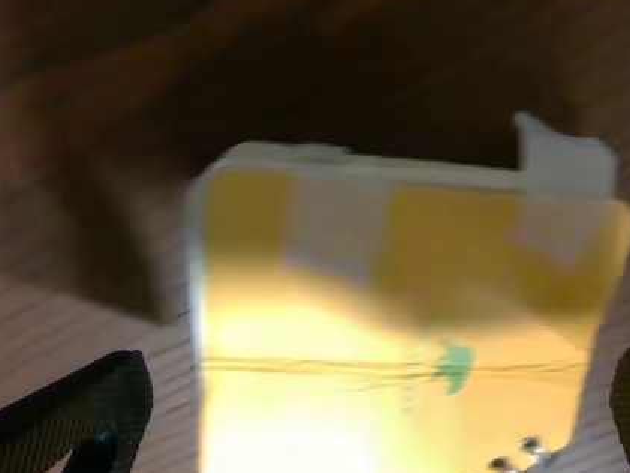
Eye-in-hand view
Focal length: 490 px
Question: depth from camera for the yellow notepad at (390, 365)
Answer: 10 centimeters

